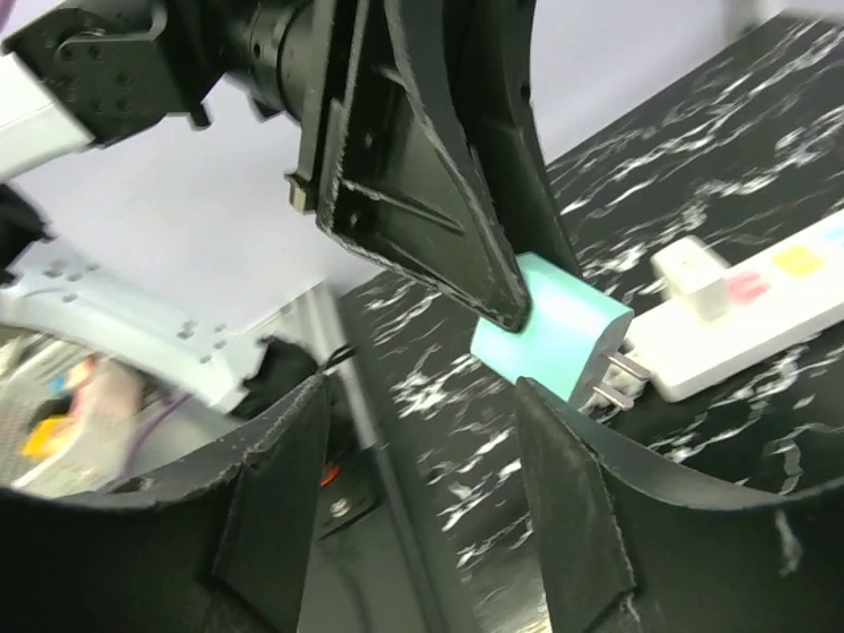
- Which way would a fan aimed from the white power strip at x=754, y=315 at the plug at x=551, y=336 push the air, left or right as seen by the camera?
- left
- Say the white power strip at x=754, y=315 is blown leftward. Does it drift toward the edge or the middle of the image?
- the middle
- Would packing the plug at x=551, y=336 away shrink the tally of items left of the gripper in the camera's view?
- no
